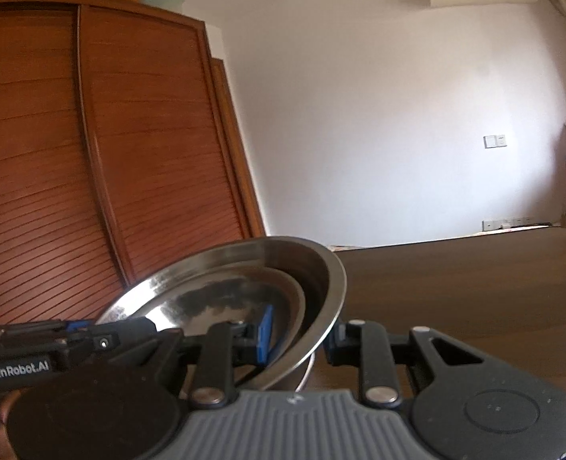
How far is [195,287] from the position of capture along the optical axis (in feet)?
0.604

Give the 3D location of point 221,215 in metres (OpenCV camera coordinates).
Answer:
(-0.276, -0.067, 1.313)

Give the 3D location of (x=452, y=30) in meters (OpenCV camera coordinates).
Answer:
(1.090, -1.335, 1.377)

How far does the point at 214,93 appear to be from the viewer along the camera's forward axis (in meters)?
1.288

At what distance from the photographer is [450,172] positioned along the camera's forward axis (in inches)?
67.00

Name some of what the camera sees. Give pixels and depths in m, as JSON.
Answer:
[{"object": "dark wooden table", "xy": [474, 289], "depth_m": 0.259}, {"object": "slatted wooden wardrobe", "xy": [95, 158], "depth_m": 0.787}]

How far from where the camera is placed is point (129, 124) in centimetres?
91.1

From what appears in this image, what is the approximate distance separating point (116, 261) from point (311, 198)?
1612 mm

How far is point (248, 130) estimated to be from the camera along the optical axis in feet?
7.595

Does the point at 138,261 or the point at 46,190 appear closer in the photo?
the point at 46,190

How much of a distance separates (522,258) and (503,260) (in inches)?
1.06

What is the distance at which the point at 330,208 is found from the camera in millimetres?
2192

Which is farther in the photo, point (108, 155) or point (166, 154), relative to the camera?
point (166, 154)

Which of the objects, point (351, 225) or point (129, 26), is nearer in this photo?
point (129, 26)

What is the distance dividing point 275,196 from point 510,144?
5.954ft

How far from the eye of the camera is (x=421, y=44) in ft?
4.980

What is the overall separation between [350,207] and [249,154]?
3.054 feet

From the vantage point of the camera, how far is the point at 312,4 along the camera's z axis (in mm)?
1744
